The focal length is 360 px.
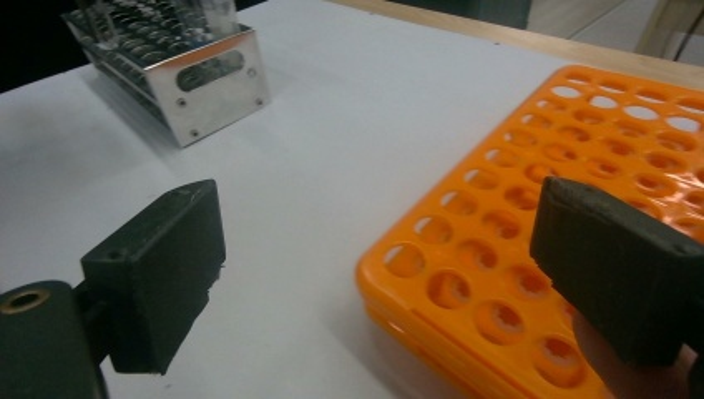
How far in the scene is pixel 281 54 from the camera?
450 mm

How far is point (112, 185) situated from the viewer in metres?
0.295

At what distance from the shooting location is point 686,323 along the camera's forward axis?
0.063 meters

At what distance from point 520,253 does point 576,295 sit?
80mm

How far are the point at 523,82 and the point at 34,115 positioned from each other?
1.694 feet

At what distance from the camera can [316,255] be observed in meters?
0.227

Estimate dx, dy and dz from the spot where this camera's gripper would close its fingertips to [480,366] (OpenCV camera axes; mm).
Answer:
(37, 53, 16)

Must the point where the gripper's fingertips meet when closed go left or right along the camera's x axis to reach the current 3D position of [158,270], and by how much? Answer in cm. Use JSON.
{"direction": "left", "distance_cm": 4.5}

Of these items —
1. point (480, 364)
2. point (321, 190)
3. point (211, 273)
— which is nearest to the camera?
point (211, 273)

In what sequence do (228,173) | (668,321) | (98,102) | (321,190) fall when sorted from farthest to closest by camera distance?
1. (98,102)
2. (228,173)
3. (321,190)
4. (668,321)

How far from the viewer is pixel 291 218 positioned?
0.825 ft

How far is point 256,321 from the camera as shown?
0.652ft

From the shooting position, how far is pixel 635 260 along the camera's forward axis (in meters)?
0.066

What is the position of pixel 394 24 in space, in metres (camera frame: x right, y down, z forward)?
(0.058, -0.236, 0.486)

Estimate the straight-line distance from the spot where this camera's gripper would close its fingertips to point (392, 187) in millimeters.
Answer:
154

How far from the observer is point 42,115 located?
1.276ft

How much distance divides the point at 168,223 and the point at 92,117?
0.398 meters

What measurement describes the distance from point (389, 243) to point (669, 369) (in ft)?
0.360

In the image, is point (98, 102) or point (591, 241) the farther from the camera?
point (98, 102)

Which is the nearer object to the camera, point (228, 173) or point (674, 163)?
point (674, 163)

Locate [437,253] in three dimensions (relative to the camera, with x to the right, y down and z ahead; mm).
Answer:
(38, 24, 160)

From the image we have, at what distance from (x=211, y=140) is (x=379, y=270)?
0.236 m

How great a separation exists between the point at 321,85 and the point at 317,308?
25.6 centimetres

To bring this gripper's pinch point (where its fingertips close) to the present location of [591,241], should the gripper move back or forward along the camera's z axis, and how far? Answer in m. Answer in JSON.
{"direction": "back", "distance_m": 0.037}

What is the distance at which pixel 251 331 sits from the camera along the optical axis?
19.5 centimetres

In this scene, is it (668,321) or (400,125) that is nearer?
(668,321)

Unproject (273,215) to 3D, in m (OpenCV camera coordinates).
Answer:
(-0.055, 0.011, 0.256)
